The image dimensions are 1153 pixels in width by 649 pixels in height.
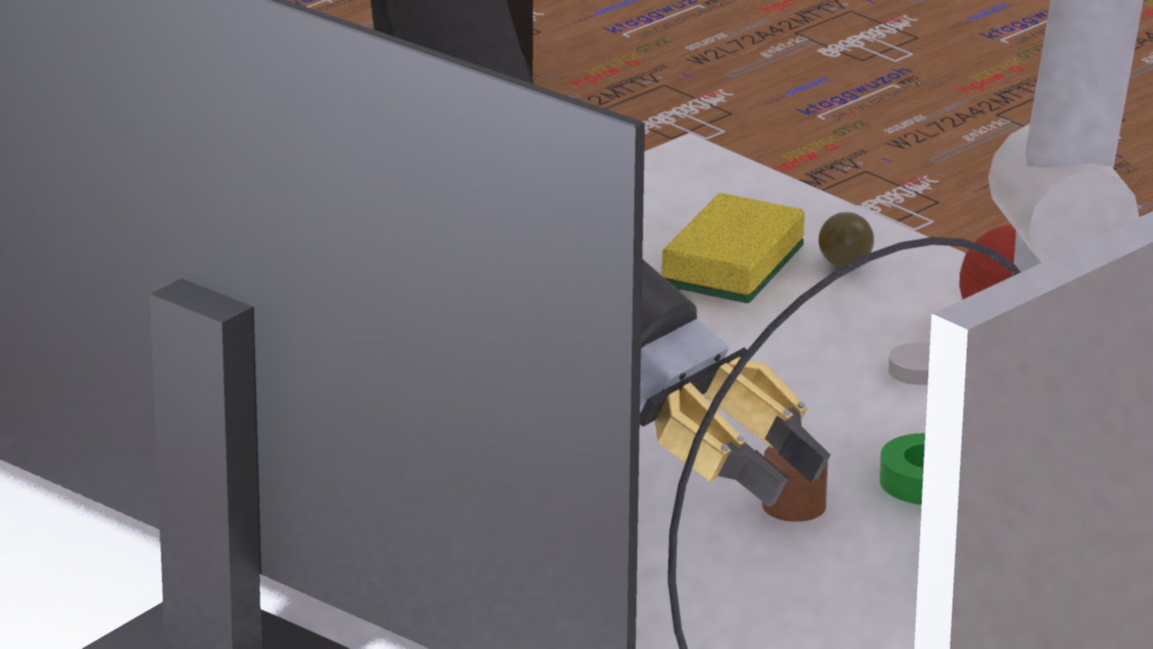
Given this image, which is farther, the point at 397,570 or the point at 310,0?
the point at 310,0

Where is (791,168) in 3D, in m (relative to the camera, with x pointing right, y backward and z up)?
(0.232, -4.719, 0.168)

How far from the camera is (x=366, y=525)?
2.462 meters

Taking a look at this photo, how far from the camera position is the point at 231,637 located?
99.67 inches

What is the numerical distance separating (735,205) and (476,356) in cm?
81.9

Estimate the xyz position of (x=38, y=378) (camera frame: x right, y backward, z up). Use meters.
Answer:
(-0.319, -2.602, -0.032)

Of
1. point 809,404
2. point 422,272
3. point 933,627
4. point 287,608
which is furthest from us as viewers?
point 809,404

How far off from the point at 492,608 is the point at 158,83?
34.5cm

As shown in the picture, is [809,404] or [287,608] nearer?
[287,608]

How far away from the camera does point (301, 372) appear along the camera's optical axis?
2450 millimetres

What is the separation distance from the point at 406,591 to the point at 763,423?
276 millimetres

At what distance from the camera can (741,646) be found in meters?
2.671

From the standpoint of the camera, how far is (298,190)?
2398mm

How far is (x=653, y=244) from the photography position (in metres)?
3.159

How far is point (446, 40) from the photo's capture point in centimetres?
277.4

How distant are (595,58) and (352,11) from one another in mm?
308

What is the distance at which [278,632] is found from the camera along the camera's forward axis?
2.661m
